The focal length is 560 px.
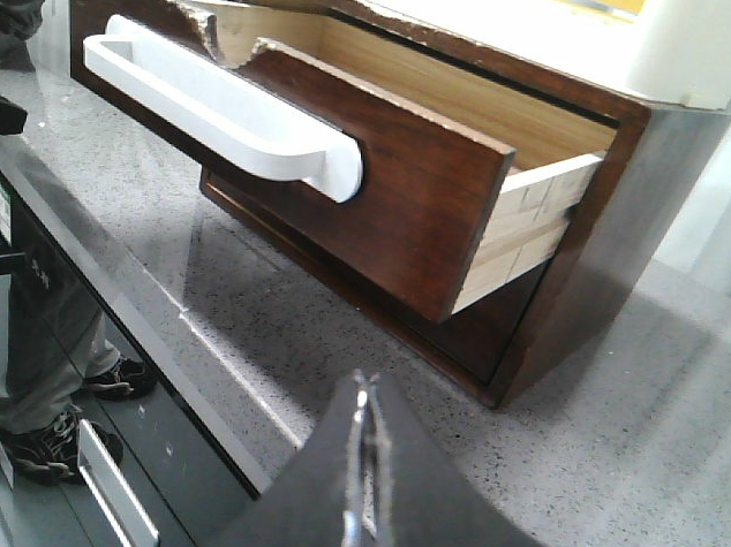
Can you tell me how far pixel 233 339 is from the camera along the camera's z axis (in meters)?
0.37

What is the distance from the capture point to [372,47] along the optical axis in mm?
443

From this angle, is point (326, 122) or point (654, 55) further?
point (654, 55)

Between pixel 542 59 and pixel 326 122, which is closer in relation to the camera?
pixel 326 122

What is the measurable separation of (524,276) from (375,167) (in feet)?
0.47

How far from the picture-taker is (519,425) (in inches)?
14.63

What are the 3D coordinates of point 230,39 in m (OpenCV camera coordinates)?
(-0.109, -0.188, 0.454)

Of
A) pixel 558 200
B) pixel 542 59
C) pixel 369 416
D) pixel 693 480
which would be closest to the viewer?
pixel 369 416

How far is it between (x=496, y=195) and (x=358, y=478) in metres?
0.15

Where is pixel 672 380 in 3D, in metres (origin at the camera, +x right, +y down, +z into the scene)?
(0.260, 0.091, 0.483)

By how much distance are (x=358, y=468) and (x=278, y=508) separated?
0.048 feet

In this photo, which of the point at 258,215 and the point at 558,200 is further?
the point at 258,215

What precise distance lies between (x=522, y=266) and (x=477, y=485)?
125mm

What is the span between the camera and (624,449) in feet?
1.25

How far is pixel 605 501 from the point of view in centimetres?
33.4

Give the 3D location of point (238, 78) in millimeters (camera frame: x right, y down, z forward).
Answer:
(-61, -94, 272)

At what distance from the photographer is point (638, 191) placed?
34.2 cm

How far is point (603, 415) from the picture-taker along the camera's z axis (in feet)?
1.34

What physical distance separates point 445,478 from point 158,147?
605 millimetres

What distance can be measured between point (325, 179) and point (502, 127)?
0.567 feet

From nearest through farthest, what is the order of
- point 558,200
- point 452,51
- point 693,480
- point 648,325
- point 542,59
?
point 558,200
point 542,59
point 452,51
point 693,480
point 648,325

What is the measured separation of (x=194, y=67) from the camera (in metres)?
0.29

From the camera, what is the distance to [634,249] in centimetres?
43.6
